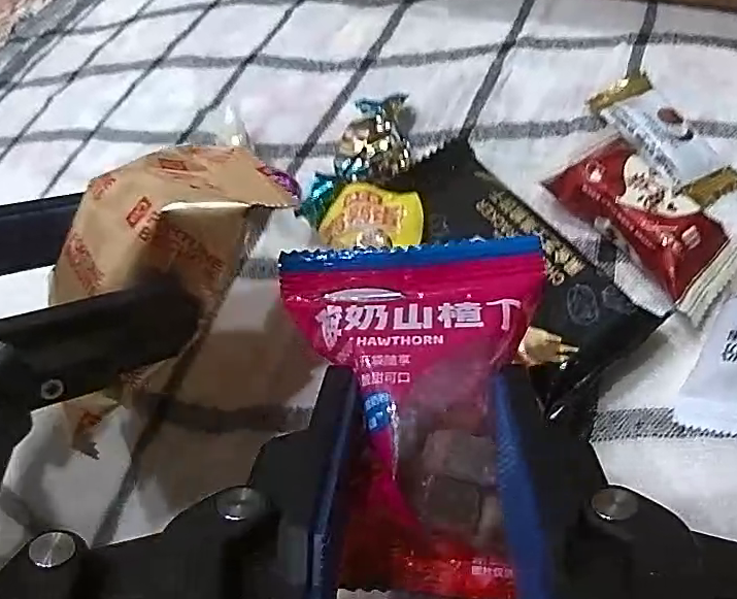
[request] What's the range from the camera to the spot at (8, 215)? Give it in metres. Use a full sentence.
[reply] In camera coordinates, the spot at (8, 215) has a depth of 0.145 metres.
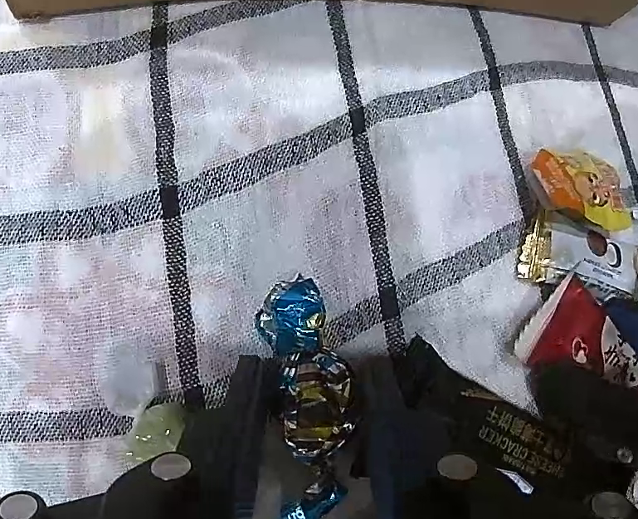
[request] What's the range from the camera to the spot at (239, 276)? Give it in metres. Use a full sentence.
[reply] In camera coordinates, the spot at (239, 276) has a depth of 0.132 metres.
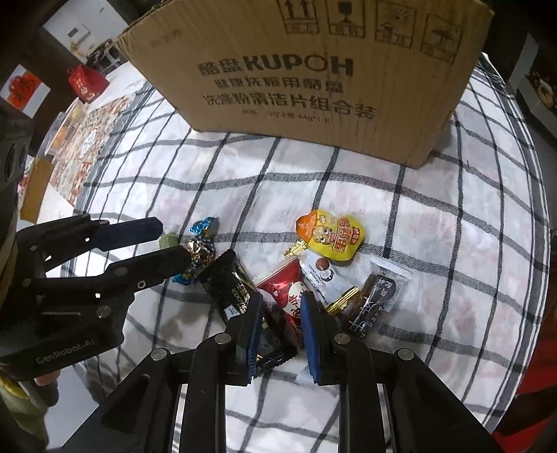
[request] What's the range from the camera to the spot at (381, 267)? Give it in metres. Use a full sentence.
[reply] In camera coordinates, the spot at (381, 267) has a depth of 0.135 metres.
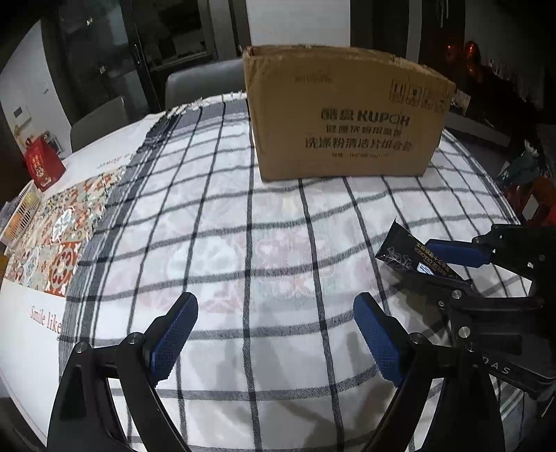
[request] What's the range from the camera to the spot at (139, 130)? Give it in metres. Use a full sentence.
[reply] In camera coordinates, the spot at (139, 130) has a depth of 0.460 metres.
